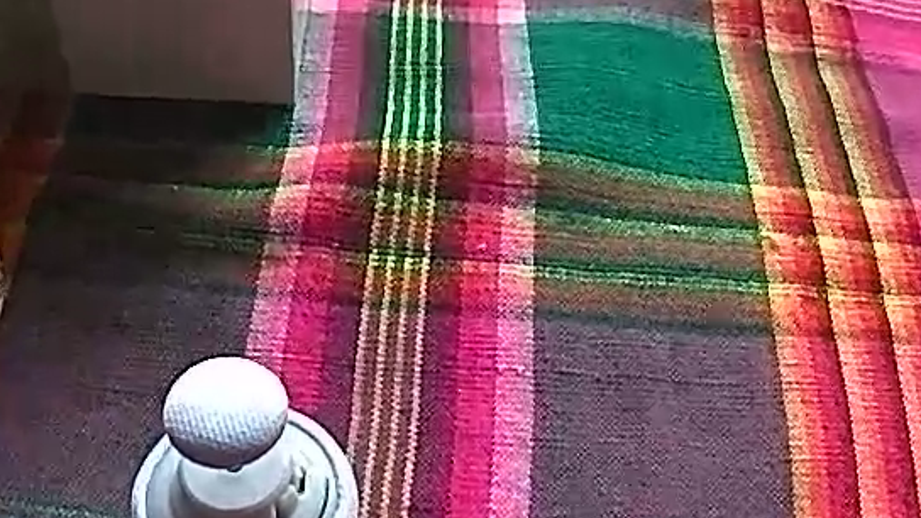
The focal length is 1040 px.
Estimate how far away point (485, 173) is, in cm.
15.7
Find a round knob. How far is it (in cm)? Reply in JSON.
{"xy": [227, 408], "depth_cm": 10.1}
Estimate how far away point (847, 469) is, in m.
0.128
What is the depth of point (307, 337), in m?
0.144
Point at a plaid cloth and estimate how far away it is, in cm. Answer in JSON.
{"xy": [801, 141], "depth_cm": 16.6}
